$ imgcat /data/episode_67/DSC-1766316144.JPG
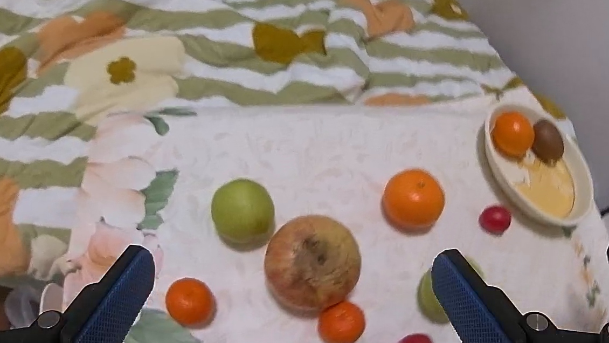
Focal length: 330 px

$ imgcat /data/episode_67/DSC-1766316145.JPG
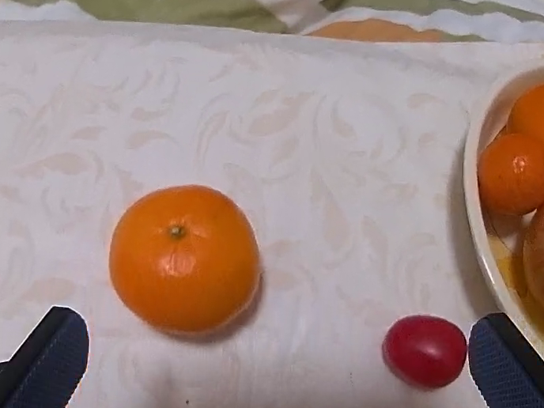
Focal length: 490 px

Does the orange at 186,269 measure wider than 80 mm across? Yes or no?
no
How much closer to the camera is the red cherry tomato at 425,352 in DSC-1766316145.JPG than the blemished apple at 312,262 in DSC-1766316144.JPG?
38 mm
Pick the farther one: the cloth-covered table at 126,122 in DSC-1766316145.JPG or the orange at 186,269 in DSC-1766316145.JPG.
the cloth-covered table
